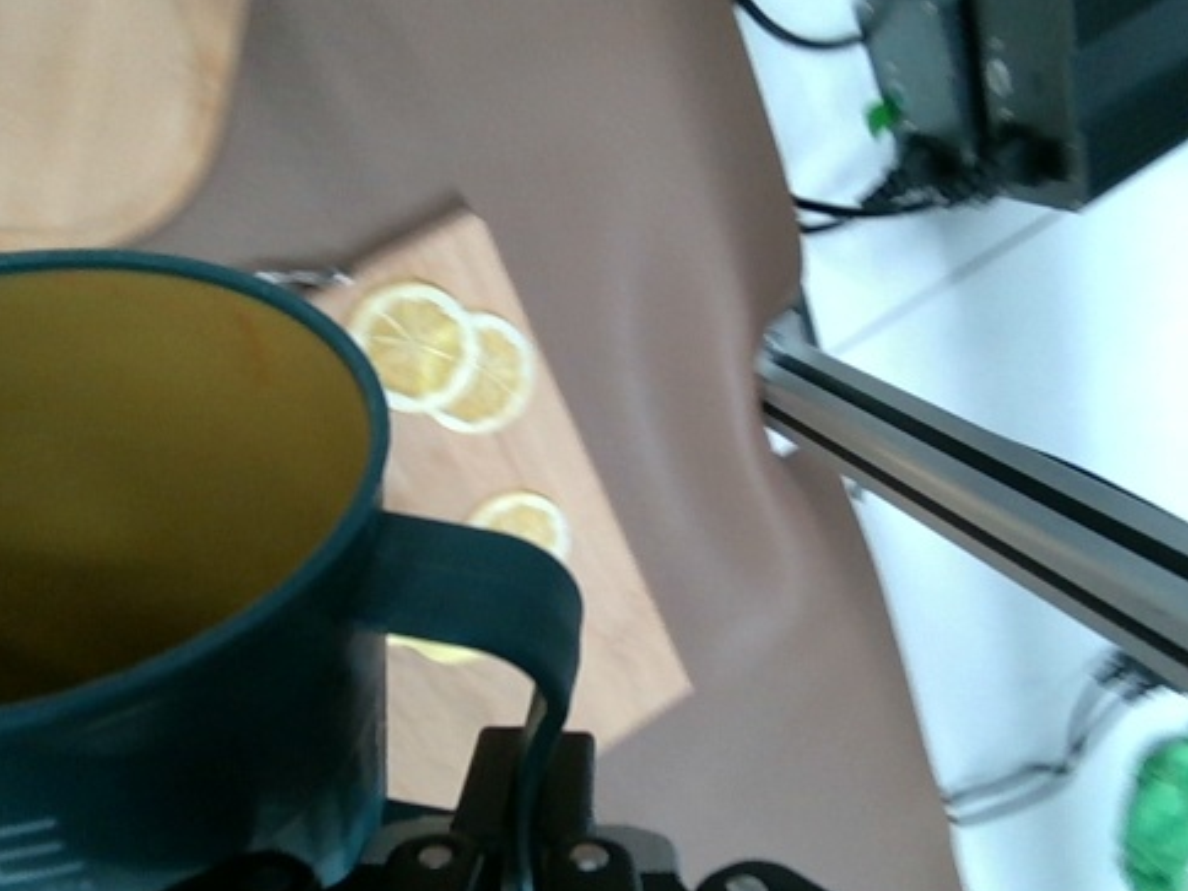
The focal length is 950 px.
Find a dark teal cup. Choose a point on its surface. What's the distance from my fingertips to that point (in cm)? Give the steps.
Where the fingertips would meet: pixel (534, 822), depth ≈ 16.4 cm
Dark teal cup: pixel (109, 575), depth ≈ 16.5 cm
Forward = object depth - fingertip depth = 16.5 - 16.4 = 0.1 cm
Right of the fingertips ≈ -7.4 cm
Down from the fingertips ≈ -4.2 cm
Distance = √(forward² + right² + down²) = √(0.1² + (-7.4)² + (-4.2)²) = 8.5 cm
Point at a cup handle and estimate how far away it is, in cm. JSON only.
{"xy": [452, 585], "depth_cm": 11.6}
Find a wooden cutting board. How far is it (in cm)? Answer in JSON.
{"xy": [23, 28], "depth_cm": 33.4}
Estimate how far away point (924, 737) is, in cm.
77.1
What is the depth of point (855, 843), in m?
0.776
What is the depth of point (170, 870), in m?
0.111
